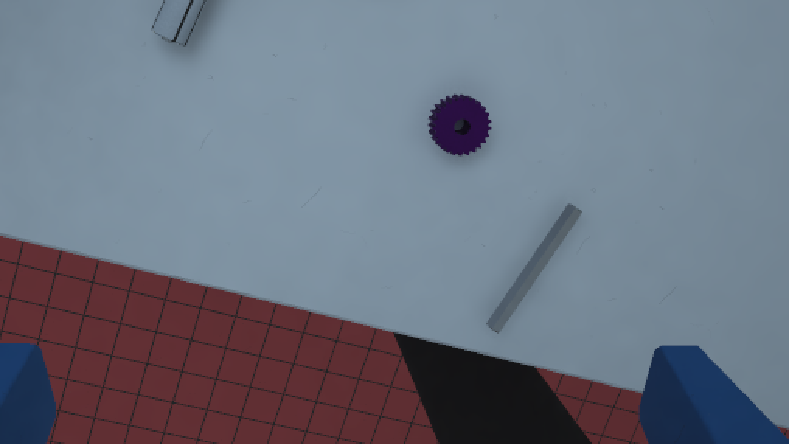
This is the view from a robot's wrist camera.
<question>How far should you strafe to line up with the driver bit near (535,267)?</question>
<answer>right by 8.1 centimeters</answer>
<question>Check the distance from my fingertips to point (356,241).</question>
<answer>19.1 centimeters</answer>
<question>Tell me how far into the scene the driver bit near (535,267) sits, measured from the camera.</question>
<answer>32.6 centimeters</answer>
<question>does the gripper need to shift left to line up with the gear near (469,129)</question>
<answer>no</answer>
<question>Give the distance from the end effector fingertips to point (253,180).</question>
<answer>18.6 centimeters</answer>
<question>Tell me how far the end effector's fingertips are from point (274,194).</question>
<answer>18.6 centimeters</answer>
<question>Distance of the gear near (469,129) from the lens?</question>
<answer>30.6 centimeters</answer>
